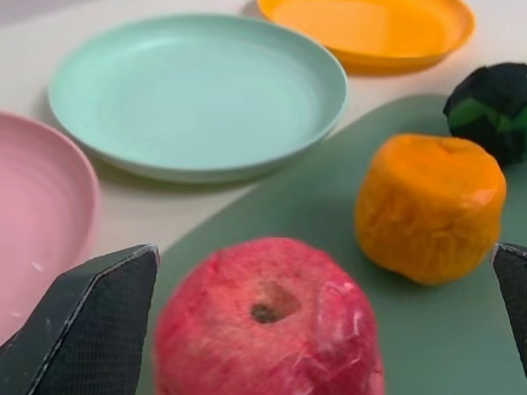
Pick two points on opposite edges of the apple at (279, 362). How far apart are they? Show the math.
Actual size ~ 6.5 cm
Edges: (156, 383), (378, 347)
Size in the image = sqrt((378 - 156)**2 + (383 - 347)**2) = 225 px
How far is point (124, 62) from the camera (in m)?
0.348
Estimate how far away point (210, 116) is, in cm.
31.7
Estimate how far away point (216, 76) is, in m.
0.349
